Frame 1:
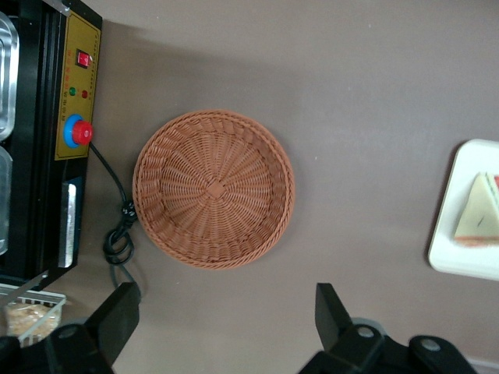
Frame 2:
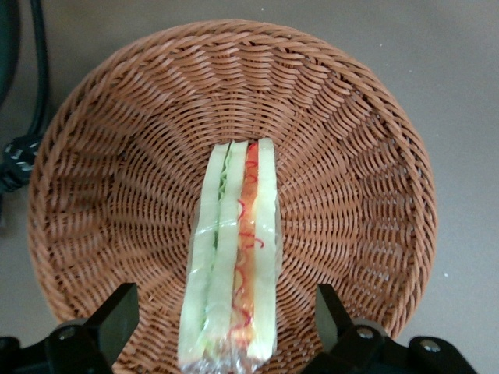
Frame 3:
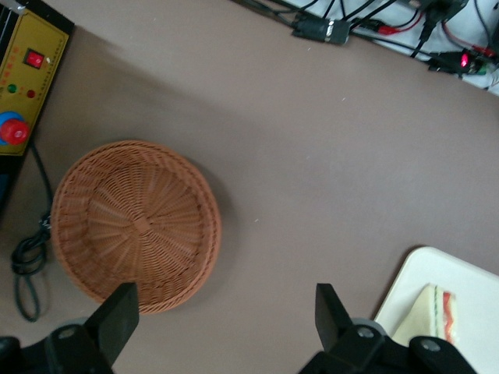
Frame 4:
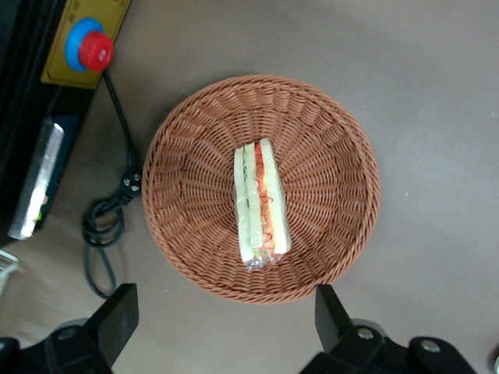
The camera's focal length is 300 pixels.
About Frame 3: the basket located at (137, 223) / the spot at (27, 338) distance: 33.7 centimetres
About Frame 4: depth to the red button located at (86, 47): 31.2 centimetres
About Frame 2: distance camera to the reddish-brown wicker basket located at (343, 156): 25.1 centimetres
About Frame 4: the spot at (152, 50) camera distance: 39.0 centimetres
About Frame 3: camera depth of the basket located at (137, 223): 53.6 centimetres
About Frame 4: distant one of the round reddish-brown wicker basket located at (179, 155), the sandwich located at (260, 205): the round reddish-brown wicker basket
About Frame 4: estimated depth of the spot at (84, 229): 43.5 centimetres
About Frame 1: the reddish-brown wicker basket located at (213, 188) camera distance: 58.2 centimetres
